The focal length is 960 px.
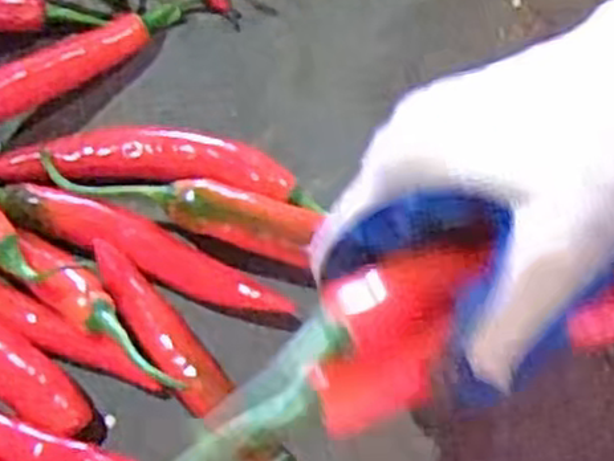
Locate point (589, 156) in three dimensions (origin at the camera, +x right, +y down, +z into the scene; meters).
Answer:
(0.073, -0.019, 0.250)

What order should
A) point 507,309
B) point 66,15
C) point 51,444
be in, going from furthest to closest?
point 66,15 → point 51,444 → point 507,309

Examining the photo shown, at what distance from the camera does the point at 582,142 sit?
0.253 meters

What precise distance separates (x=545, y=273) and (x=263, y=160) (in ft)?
0.517

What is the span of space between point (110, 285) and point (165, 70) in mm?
99

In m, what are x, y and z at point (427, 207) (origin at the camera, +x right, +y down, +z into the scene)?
(0.034, -0.006, 0.267)

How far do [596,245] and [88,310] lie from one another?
0.601 ft

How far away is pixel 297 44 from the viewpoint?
40.8cm

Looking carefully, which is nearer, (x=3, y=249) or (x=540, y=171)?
(x=540, y=171)

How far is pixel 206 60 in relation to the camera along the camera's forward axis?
404mm

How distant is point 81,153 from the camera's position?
374mm

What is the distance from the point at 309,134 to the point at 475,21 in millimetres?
89

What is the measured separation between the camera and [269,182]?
1.213 feet

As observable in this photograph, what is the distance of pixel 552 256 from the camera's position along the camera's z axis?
24.4 cm

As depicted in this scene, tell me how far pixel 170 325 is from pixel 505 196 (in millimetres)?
152

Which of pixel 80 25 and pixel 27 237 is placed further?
pixel 80 25

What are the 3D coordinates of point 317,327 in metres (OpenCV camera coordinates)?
(0.003, 0.027, 0.265)

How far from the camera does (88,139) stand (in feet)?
1.233

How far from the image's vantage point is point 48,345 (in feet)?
1.164

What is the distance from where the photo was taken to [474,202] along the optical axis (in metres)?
0.259

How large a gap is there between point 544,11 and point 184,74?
0.515ft

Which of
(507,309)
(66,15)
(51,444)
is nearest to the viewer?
(507,309)

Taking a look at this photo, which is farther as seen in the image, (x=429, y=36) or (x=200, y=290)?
(x=429, y=36)
